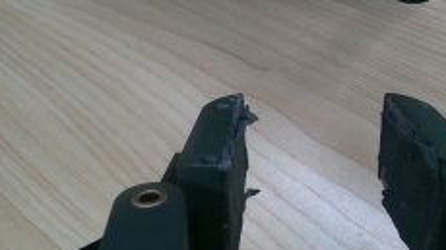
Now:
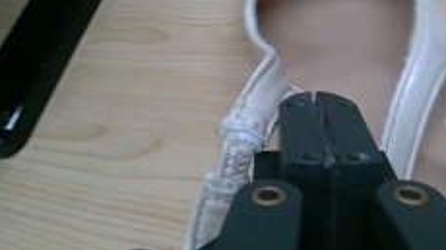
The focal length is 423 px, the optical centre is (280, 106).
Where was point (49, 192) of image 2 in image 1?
out of view
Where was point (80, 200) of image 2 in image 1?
out of view
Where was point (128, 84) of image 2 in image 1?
out of view
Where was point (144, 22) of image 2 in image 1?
out of view
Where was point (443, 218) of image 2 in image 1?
on the gripper
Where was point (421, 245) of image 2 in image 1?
on the gripper
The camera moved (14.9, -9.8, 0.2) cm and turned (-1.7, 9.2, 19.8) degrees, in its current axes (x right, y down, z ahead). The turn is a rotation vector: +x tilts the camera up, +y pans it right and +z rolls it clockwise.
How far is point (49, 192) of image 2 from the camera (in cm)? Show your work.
Same point in image 1: out of view, so can't triangulate
Estimated depth ≈ 19.9 cm
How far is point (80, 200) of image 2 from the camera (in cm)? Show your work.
Same point in image 1: out of view, so can't triangulate
Estimated depth ≈ 19.3 cm
